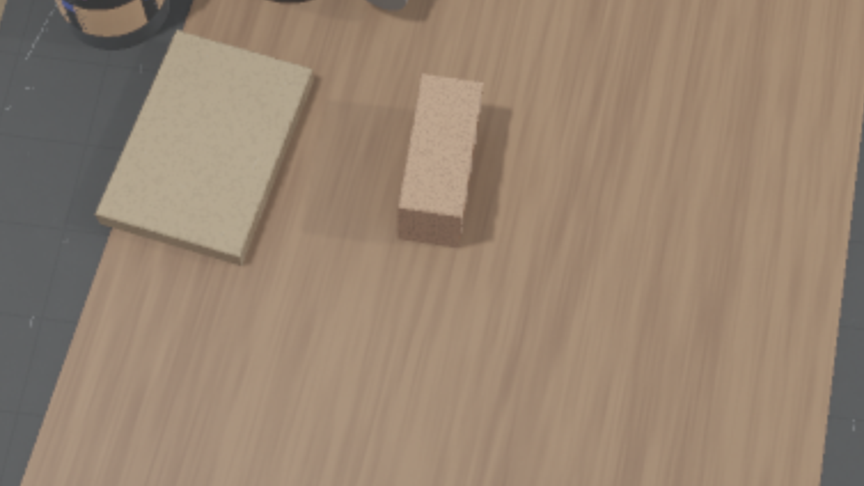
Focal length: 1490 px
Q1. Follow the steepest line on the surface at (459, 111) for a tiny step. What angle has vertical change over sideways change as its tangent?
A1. 0 deg

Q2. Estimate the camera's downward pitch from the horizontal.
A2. 69 deg

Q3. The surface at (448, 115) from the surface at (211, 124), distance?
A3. 0.117 metres

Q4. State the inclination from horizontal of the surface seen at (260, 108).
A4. 0 deg

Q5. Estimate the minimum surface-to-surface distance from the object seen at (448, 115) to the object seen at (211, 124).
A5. 0.056 metres

